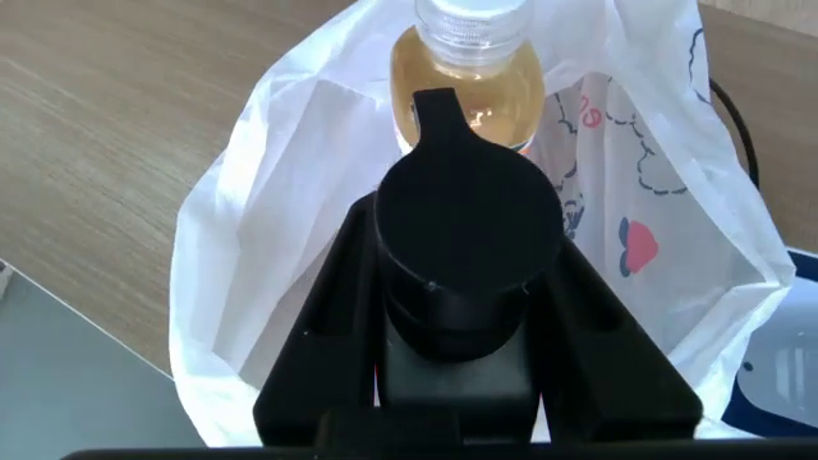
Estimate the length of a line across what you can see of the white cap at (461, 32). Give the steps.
Actual size ≈ 3.7 cm
Endpoints: (419, 32), (527, 32)
Size in pixels = 527 - 419 = 108 px
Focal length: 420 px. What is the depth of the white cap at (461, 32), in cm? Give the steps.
Depth = focal length × actual size / size in pixels = 420 × 3.7 / 108 = 14.4 cm
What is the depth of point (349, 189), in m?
0.293
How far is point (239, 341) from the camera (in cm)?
24.6
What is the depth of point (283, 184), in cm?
26.7
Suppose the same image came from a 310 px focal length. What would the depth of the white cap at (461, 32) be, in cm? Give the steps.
Depth = focal length × actual size / size in pixels = 310 × 3.7 / 108 = 10.6 cm
